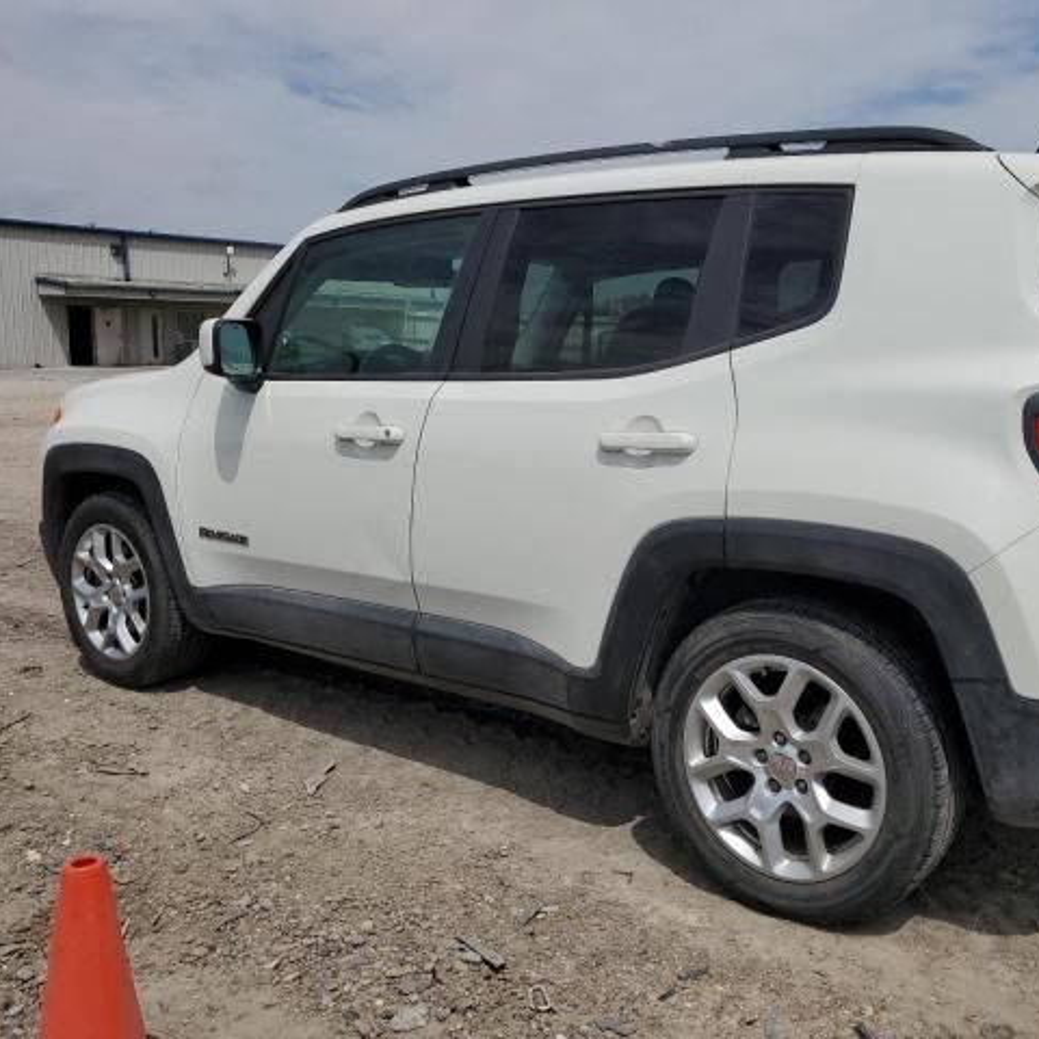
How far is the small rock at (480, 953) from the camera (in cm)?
273.0
